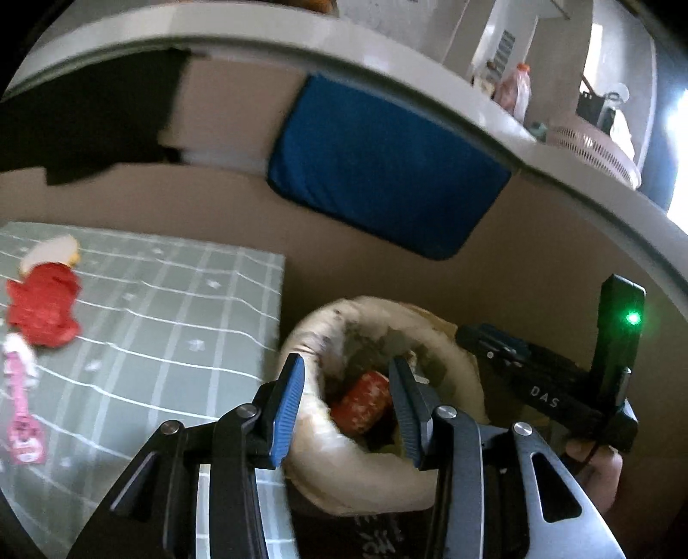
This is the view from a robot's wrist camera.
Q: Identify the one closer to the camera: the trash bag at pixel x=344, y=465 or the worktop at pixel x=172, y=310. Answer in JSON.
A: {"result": "trash bag"}
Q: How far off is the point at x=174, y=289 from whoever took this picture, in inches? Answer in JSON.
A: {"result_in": 10.3}
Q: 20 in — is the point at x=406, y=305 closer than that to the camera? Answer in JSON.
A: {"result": true}
